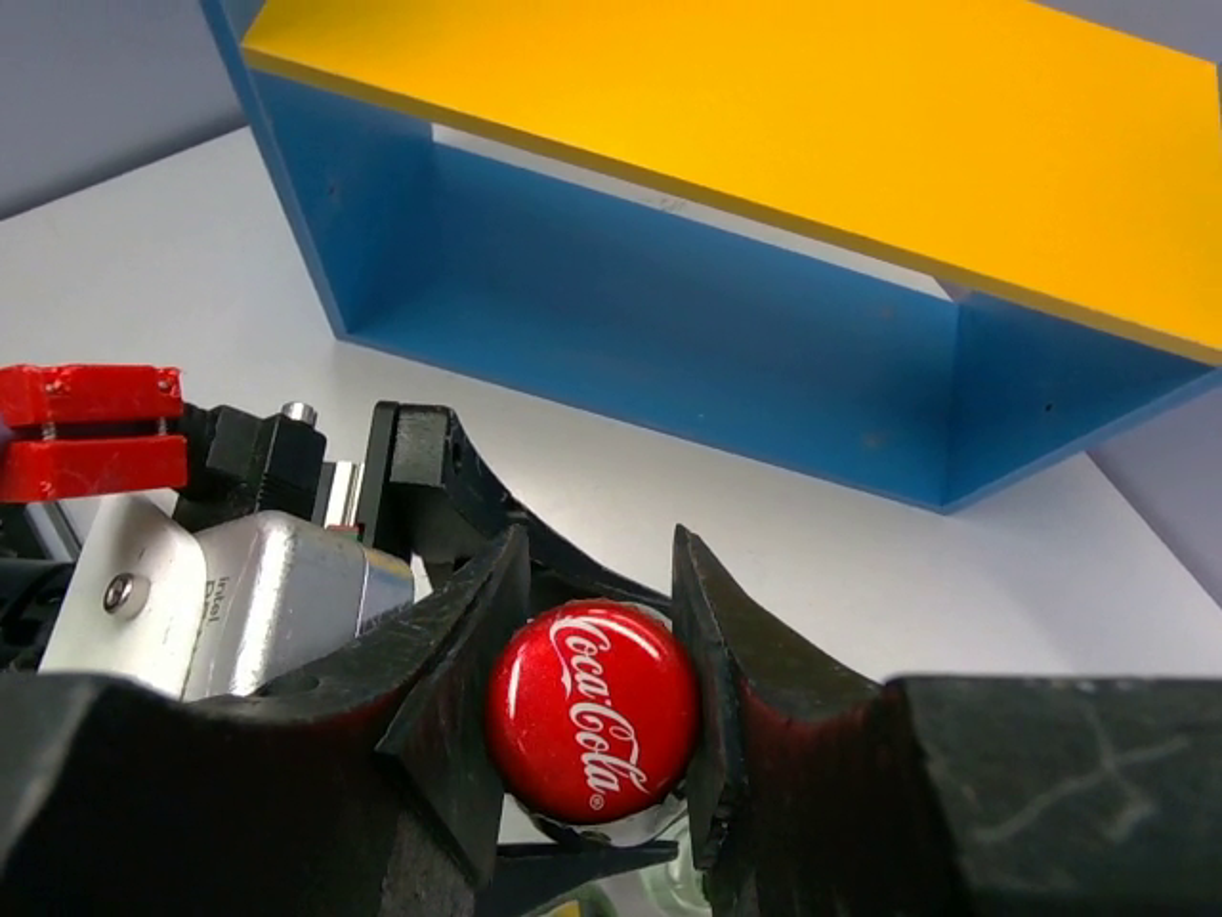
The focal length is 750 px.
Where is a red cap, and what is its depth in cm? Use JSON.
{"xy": [594, 736], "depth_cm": 8.6}
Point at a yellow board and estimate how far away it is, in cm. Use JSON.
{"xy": [764, 117], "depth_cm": 36.0}
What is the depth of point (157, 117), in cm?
59.0
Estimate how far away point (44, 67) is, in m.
0.51
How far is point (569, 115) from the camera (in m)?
0.34
